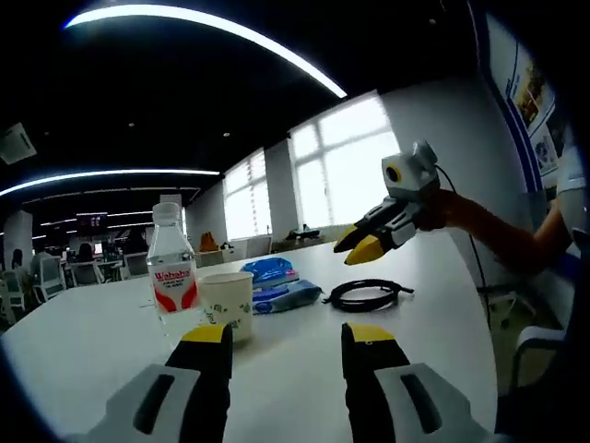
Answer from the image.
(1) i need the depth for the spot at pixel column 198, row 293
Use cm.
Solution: Roughly 18.6 centimeters.
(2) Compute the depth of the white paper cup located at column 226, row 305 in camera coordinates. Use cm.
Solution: Roughly 20.2 centimeters.
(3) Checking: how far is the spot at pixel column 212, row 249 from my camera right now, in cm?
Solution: Depth: 342.1 centimeters.
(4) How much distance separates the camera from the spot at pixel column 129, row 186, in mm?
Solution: 3807 millimeters or so.
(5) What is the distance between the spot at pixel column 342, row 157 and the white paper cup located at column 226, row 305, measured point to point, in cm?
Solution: My estimate is 305.4 centimeters.
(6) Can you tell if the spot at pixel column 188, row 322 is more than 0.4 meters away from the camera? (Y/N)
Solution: N
